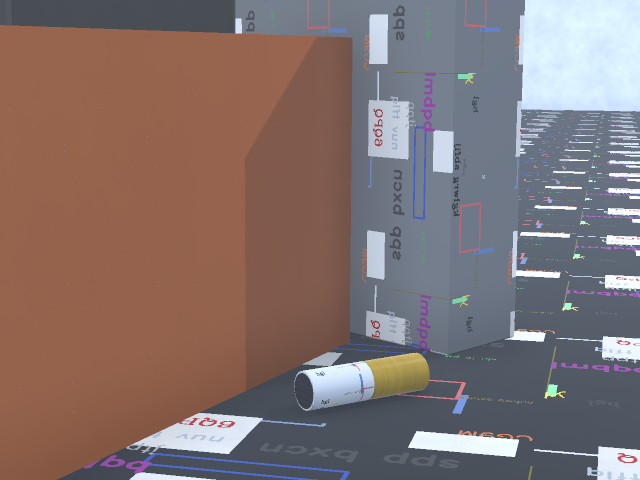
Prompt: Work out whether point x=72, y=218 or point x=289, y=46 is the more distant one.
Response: Farther: point x=289, y=46

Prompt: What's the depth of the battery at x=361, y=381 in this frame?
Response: Close to 530 millimeters.

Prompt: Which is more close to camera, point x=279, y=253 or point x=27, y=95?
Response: Point x=27, y=95 is in front.

